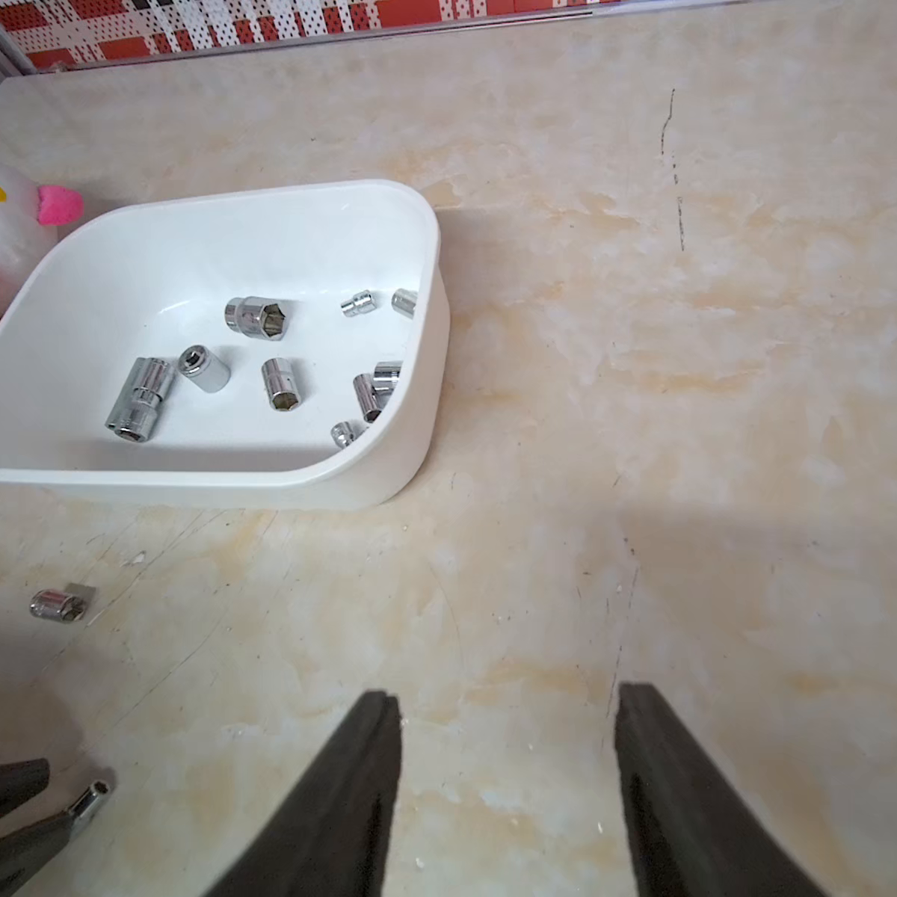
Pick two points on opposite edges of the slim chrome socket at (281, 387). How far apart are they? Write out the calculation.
Physical size ≈ 3.0 cm
Opposite edges: (274, 358), (287, 410)
Size in pixels = √((287 - 274)² + (410 - 358)²) = 54 px
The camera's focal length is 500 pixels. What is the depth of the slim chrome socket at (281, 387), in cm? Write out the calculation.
Depth = focal length × physical size / size in pixels = 500 × 3.0 / 54 = 27.8 cm
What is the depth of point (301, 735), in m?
0.22
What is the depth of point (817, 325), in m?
0.26
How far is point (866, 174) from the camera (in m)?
0.30
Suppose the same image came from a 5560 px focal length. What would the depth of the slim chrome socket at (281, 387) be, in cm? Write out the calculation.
Depth = focal length × physical size / size in pixels = 5560 × 3.0 / 54 = 308.9 cm
